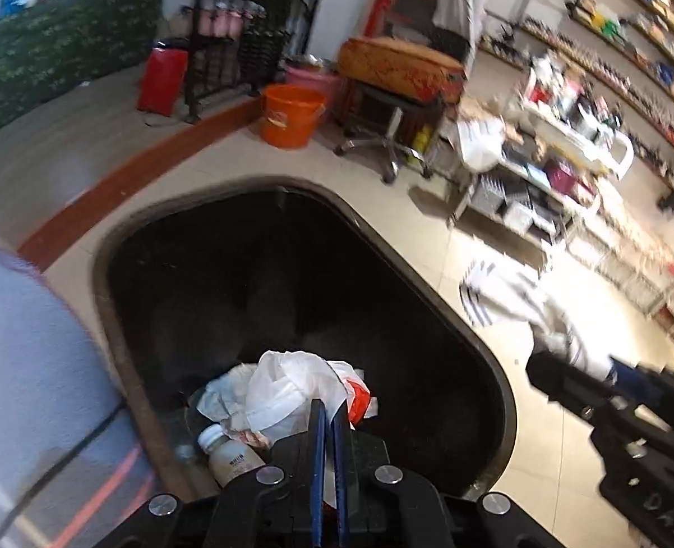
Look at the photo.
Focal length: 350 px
Compute the norm of the vector from point (339, 316) to point (602, 237).
[A] 192.3 cm [B] 318.9 cm
Answer: [A]
Compute the norm of the vector from point (342, 480) to point (534, 80).
[A] 96.6 cm [B] 142.0 cm [C] 306.8 cm [D] 208.7 cm
Answer: [B]
Compute the norm of the vector from point (165, 274) to point (358, 197).
[A] 72.3 cm [B] 121.8 cm
Answer: [B]
Could you figure out which of point (316, 261) and point (165, 274) is farther away?
[A] point (316, 261) [B] point (165, 274)
Answer: [A]
Give me the range from the camera to point (339, 316).
[A] 32.7 cm [B] 16.2 cm [C] 66.2 cm
Answer: [A]
